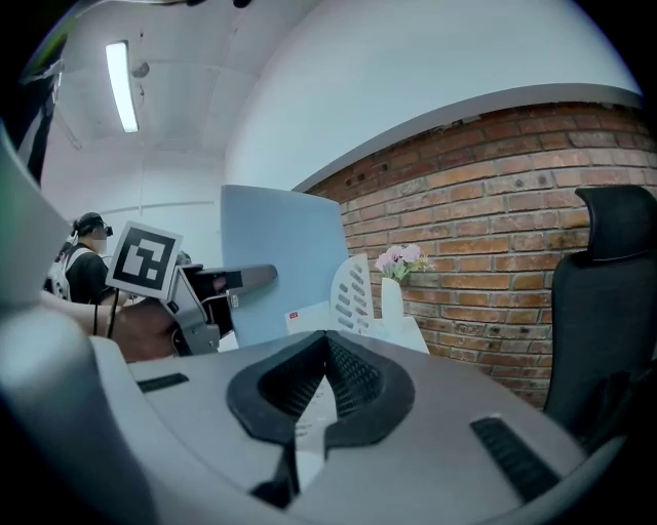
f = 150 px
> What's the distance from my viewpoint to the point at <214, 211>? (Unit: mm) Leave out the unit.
2137
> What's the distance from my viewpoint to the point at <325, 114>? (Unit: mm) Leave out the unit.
529
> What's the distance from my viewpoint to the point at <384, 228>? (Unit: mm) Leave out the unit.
605
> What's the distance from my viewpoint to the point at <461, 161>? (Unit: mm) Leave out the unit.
356
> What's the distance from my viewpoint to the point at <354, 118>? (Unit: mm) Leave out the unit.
446
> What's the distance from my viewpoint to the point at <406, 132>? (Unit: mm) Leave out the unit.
396
